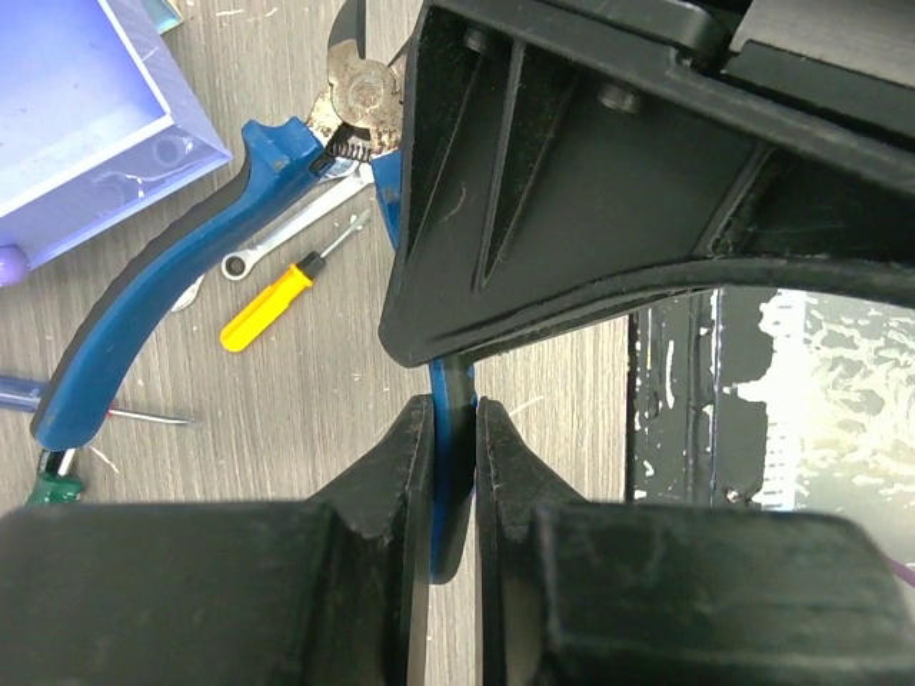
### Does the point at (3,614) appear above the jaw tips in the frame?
no

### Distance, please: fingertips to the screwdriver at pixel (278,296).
~0.252 meters

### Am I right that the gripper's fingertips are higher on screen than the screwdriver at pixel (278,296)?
no

